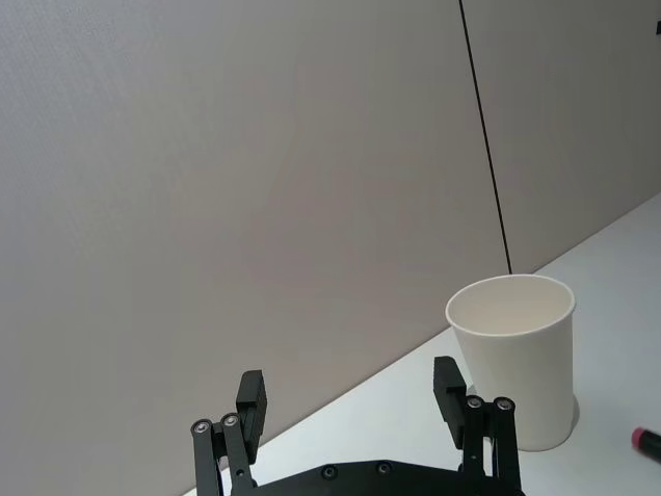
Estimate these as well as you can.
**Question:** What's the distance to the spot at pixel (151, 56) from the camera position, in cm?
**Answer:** approximately 31 centimetres

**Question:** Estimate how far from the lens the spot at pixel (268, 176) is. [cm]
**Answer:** approximately 37 centimetres

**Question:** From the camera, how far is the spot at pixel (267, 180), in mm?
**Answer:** approximately 367 millimetres

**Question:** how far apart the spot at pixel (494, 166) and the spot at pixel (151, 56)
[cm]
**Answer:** approximately 39 centimetres

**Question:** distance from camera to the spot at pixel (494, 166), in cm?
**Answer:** approximately 50 centimetres

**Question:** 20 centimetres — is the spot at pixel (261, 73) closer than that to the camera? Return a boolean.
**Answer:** false

